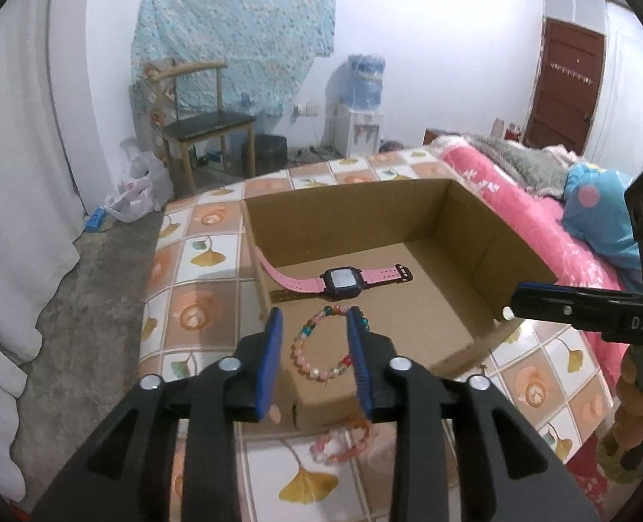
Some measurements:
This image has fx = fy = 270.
[request] Tell me the distance from the viewpoint to the surface at (522, 262).
[reply] I'd say 25 centimetres.
[request] Need depth of the surface at (204, 211) from the camera.
[reply] Around 44 centimetres.
[request] If I drew a straight line from the surface at (204, 211) to the surface at (97, 317), how long would it be?
[reply] 76 centimetres or so.
[request] What's the depth of the surface at (105, 160) in this frame?
[reply] 97 centimetres from the camera.
[request] Measure the surface at (199, 160) to the surface at (105, 160), straight line.
[reply] That's roughly 68 centimetres.
[request] Identify the one closer to the camera: the surface at (97, 317) or the surface at (516, 262).
[reply] Should be the surface at (516, 262).
